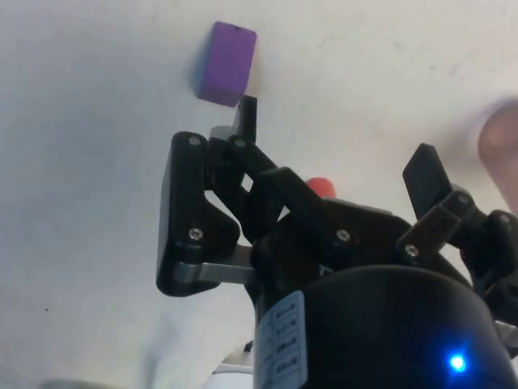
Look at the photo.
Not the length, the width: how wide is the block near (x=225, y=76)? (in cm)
Roughly 2.9 cm.
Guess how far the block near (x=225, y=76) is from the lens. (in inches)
Roughly 12.9 in.
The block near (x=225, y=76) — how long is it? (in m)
Roughly 0.054 m.
